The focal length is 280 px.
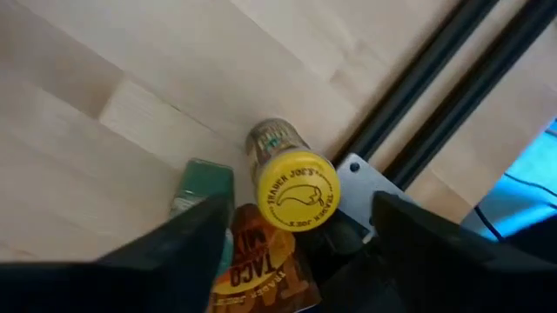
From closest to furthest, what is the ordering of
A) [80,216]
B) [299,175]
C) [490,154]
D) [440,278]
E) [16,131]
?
[440,278] < [299,175] < [16,131] < [80,216] < [490,154]

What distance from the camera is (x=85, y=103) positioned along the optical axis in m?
0.228

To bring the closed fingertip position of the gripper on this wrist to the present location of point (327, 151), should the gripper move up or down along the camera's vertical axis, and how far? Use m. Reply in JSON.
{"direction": "up", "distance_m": 0.021}

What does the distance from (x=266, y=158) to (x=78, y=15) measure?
18.2cm

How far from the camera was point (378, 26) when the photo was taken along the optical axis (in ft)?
0.800

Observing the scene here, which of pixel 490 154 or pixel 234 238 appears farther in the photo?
pixel 490 154

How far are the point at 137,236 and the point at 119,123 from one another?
4.30 inches

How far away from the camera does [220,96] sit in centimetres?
24.2

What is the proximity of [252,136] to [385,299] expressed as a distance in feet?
0.498

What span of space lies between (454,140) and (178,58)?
270 millimetres

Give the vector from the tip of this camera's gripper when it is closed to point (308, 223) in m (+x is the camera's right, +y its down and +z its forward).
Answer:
(0.008, 0.022, 0.057)

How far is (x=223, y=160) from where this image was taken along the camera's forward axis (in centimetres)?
25.9

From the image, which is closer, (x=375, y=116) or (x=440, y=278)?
(x=440, y=278)

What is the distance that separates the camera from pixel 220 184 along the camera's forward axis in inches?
8.83

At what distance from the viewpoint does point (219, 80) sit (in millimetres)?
238

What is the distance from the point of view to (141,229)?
26.7 centimetres

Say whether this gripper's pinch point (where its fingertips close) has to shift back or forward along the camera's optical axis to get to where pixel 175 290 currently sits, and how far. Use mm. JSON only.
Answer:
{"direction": "back", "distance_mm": 51}

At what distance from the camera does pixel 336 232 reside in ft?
0.750

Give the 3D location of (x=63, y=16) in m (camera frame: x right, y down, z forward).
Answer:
(-0.159, -0.103, 0.208)

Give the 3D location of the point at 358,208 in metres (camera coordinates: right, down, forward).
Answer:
(0.076, 0.050, 0.266)

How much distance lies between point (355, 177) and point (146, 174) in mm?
188

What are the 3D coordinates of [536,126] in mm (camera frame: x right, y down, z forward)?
(270, -29, 292)

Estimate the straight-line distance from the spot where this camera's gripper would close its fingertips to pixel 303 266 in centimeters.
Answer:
10.5

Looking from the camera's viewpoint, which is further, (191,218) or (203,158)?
(203,158)

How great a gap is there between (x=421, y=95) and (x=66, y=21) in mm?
303

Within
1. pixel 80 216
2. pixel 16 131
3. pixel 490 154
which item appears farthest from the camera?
pixel 490 154

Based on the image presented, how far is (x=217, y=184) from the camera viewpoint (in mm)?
221
